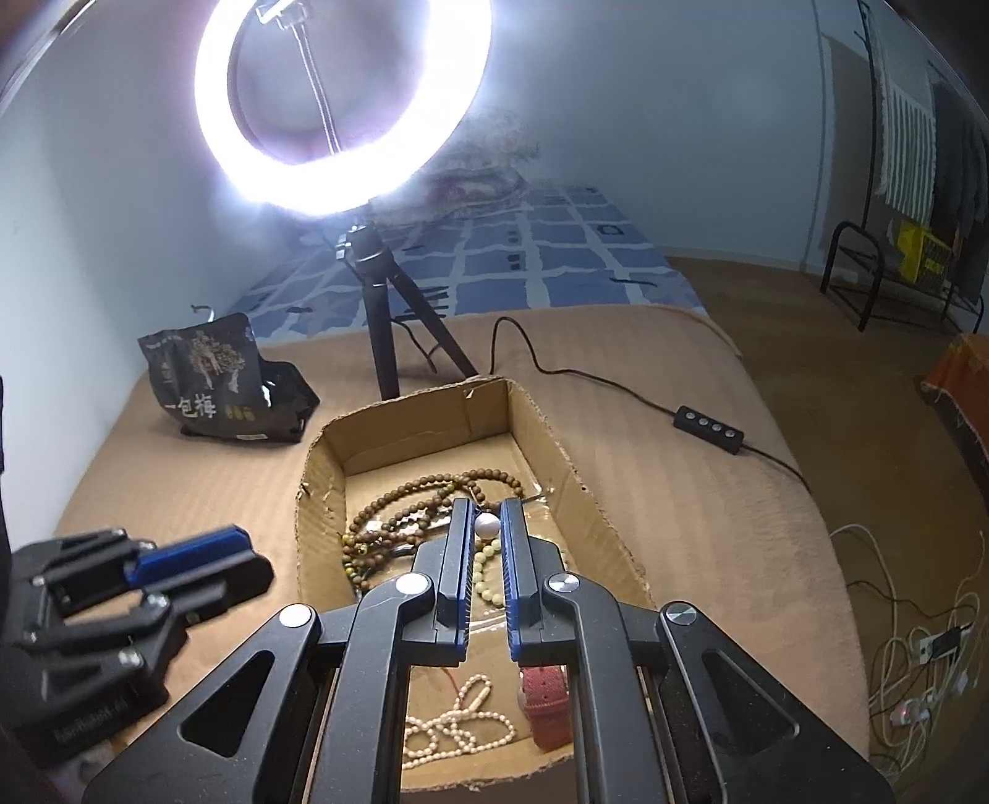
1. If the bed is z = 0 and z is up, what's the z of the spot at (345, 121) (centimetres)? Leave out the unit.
27.3
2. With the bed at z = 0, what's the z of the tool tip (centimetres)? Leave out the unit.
13.3
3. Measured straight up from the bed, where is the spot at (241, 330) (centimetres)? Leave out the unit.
12.8
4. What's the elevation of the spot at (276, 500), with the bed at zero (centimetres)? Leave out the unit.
0.0
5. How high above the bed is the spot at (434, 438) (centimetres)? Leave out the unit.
1.7
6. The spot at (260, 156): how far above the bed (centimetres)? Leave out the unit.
27.1
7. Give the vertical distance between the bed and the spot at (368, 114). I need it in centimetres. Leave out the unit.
27.3
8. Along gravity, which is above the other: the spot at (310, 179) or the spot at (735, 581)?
spot at (310, 179)
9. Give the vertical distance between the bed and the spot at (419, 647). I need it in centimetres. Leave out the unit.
16.8
